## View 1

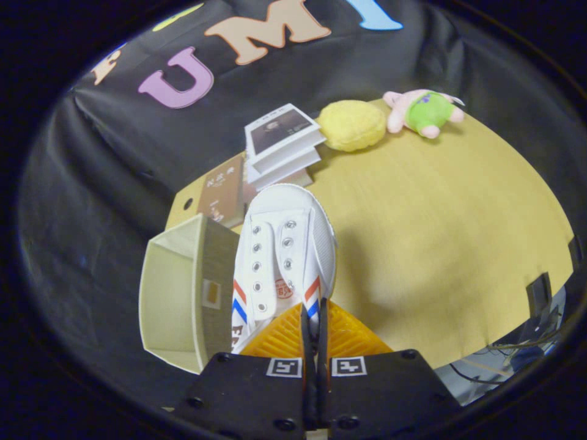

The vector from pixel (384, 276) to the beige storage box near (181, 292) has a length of 16.1 inches.
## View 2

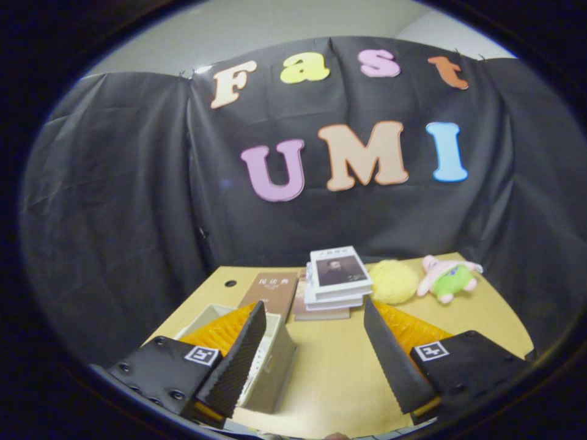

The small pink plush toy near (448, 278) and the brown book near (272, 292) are 22.8 inches apart.
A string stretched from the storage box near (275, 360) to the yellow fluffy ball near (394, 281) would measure 16.4 inches.
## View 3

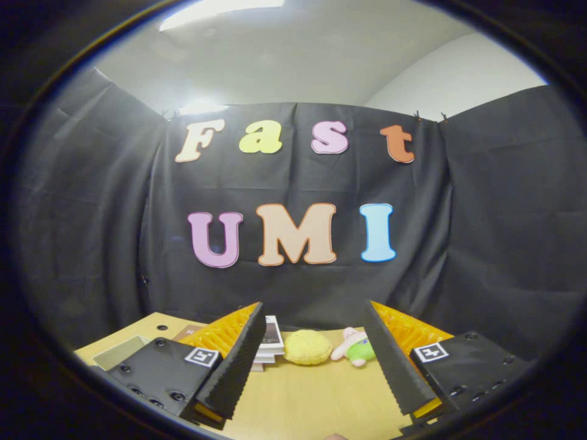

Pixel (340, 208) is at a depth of 38.8 inches.
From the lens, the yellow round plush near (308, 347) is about 20.3 inches away.
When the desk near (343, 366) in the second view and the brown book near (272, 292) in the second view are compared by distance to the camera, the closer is the desk.
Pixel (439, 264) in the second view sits 20.7 inches from the camera.
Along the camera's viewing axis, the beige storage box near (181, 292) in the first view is 14.3 inches out.
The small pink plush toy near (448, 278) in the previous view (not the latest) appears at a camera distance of 17.7 inches.
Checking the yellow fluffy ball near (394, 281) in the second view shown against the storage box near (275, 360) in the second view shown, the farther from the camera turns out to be the yellow fluffy ball.
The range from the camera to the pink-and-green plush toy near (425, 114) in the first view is 12.2 inches.
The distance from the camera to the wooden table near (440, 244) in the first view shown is 10.3 inches.
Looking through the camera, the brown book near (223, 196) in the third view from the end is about 20.6 inches away.
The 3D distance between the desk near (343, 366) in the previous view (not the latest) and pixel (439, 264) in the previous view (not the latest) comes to 19.1 inches.
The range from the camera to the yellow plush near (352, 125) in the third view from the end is 14.8 inches.
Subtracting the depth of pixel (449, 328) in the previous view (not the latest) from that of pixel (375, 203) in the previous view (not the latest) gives 19.3 inches.
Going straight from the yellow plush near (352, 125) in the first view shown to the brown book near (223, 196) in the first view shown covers 15.0 inches.
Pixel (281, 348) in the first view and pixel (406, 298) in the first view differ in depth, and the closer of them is pixel (281, 348) in the first view.
